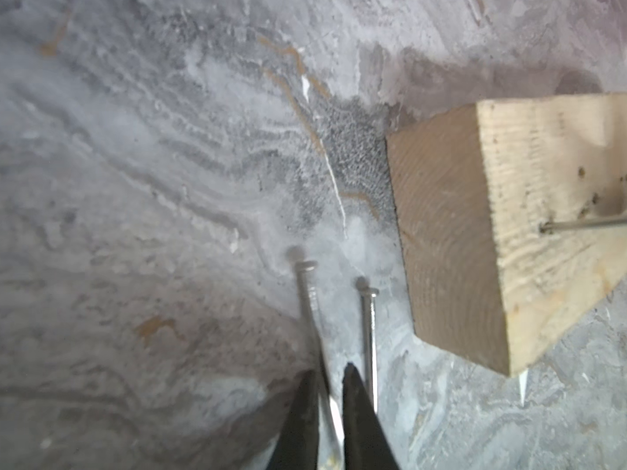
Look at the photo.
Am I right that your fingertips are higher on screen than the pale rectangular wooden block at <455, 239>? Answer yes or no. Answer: No.
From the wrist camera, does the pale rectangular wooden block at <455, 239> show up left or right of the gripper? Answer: Going by the photo, right.
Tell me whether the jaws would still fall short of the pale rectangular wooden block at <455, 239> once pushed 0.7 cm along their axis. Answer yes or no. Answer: Yes.
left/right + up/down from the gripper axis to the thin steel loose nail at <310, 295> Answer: To center the thin steel loose nail at <310, 295> on the tool axis, the gripper moves 0.7 cm to the left and 2.0 cm up.
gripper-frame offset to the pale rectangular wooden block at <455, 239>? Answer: Move the gripper 3.9 cm to the right, 3.8 cm up and 1.8 cm forward.
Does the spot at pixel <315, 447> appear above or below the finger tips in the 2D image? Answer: In the 2D image, the spot at pixel <315, 447> is below the finger tips.
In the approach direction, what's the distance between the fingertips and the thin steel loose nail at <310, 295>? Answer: 1.4 cm or so.
